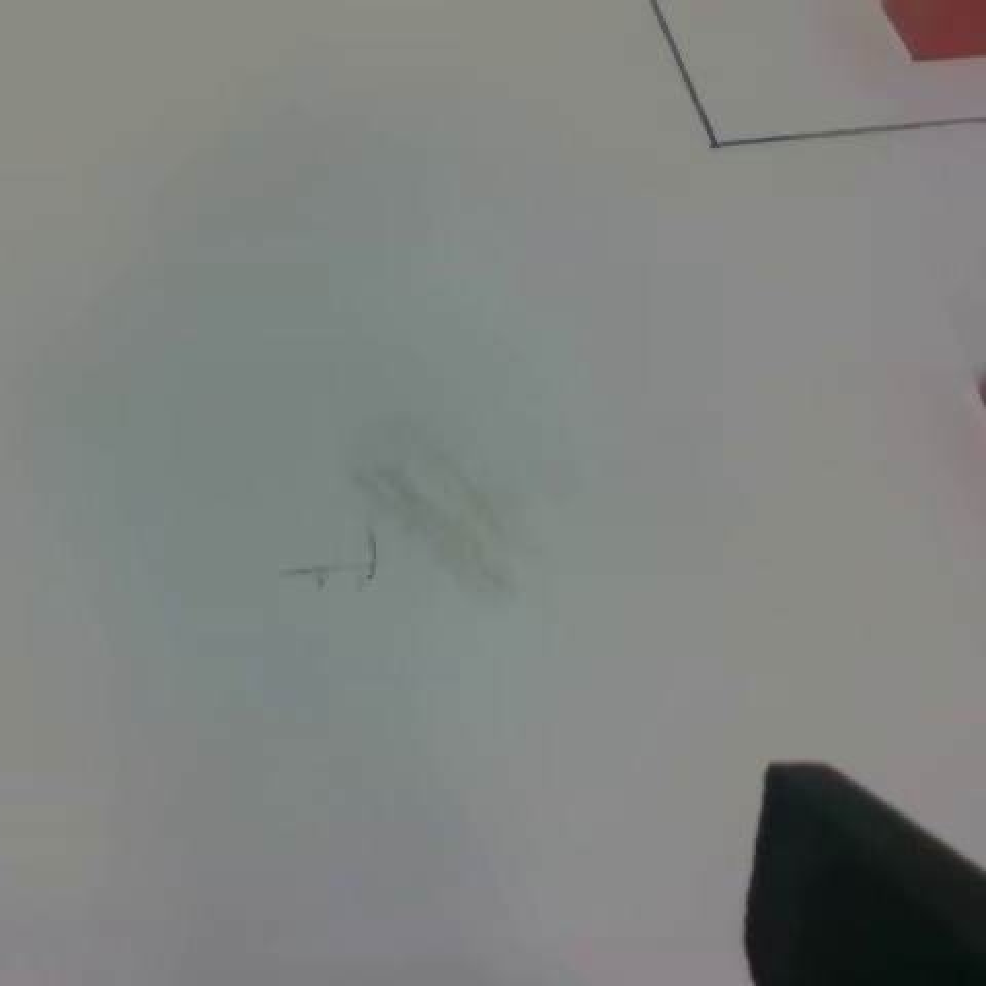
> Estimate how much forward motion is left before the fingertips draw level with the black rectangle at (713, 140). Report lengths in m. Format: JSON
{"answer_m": 0.42}
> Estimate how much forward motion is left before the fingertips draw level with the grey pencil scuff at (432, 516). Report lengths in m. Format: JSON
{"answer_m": 0.27}
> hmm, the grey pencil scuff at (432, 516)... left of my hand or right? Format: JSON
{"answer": "right"}
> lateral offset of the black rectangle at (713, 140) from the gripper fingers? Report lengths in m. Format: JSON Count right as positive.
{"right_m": 0.15}
